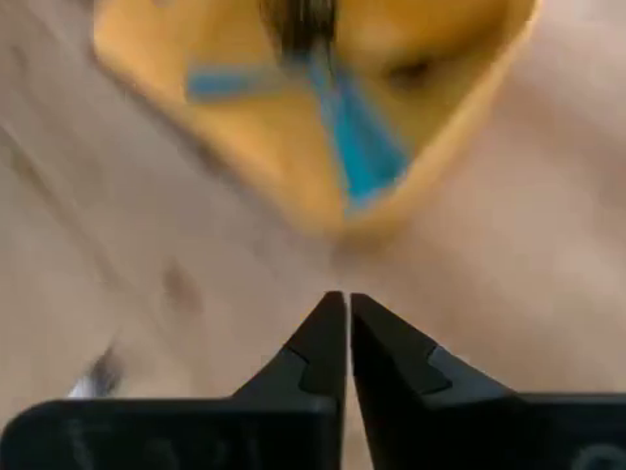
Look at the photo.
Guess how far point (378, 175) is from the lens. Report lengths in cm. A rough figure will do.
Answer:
24 centimeters
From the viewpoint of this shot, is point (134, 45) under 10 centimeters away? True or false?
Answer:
false
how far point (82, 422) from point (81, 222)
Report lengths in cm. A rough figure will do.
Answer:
32 centimeters
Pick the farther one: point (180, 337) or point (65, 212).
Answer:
point (65, 212)
